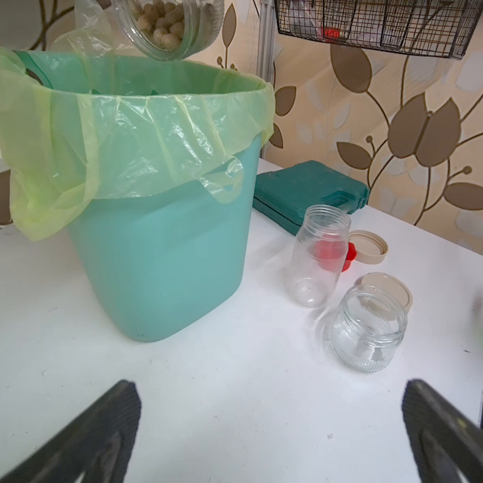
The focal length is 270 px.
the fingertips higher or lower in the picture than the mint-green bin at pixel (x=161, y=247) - lower
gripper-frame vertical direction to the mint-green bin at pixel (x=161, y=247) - down
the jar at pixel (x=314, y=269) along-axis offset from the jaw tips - 248 millimetres
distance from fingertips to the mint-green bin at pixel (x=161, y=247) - 190 millimetres
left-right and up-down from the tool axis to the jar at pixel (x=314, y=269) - right 58 millimetres / down 110 millimetres
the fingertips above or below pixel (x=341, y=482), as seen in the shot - above
